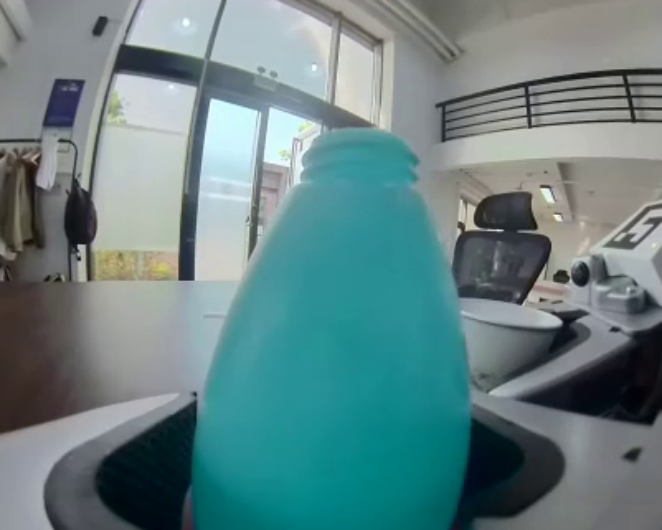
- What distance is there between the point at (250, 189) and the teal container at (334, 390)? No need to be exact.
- 2.8 metres.
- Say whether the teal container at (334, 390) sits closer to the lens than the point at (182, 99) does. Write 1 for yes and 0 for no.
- 1
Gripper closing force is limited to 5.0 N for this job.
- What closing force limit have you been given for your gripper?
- 5.0 N
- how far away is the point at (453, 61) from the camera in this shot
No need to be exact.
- 3.6 metres.
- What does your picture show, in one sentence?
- It shows a close-up of an uncapped teal bottle in a bright, high-ceilinged room with large glass doors.
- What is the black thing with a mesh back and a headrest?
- An office chair
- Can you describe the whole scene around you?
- A teal bottle with no cap stands right in front of me, blocking much of the view. Behind it are a dark tabletop, a white bowl, a black mesh office chair and some white equipment on the right. Further back there are tall glass doors, clothes on a rack to the left and an upper level with a black railing.
